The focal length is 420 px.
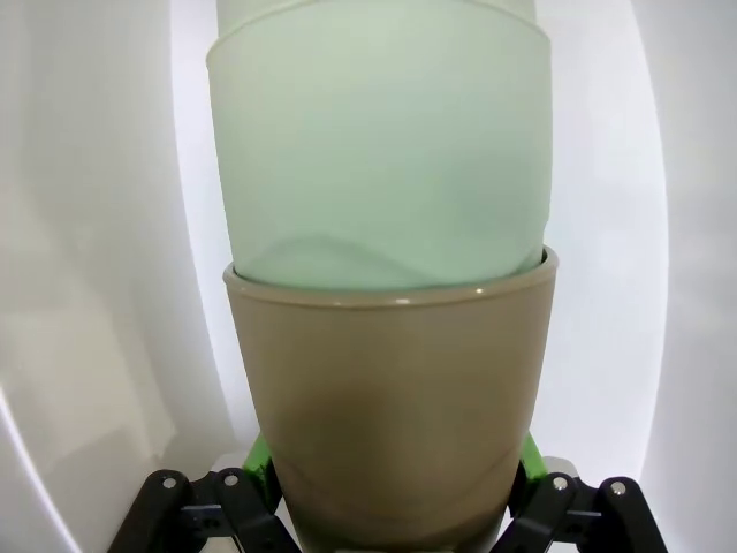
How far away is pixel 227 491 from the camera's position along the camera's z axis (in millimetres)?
87

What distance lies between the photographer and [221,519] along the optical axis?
0.09 metres

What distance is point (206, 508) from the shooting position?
0.278ft

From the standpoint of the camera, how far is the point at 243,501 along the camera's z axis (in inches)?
3.31

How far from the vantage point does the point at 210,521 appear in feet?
0.29

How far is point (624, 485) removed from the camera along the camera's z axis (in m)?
0.08

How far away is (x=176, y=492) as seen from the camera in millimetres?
82

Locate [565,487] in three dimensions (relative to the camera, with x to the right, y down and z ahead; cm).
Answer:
(4.8, 4.7, 8.6)

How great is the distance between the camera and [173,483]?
0.09 metres

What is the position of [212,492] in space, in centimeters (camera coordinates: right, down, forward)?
(-3.9, 4.9, 8.9)

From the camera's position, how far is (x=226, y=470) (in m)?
0.10
